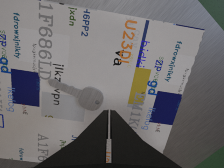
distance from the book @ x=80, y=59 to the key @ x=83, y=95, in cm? Approximately 3.1 cm.
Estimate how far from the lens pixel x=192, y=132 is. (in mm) Approximately 184 mm.
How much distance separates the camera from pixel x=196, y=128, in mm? Approximately 182 mm.
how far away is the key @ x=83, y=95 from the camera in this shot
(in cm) Approximately 13.3 cm.
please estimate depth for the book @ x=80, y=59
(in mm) Approximately 126 mm.
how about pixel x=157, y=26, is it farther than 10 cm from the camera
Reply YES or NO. YES.
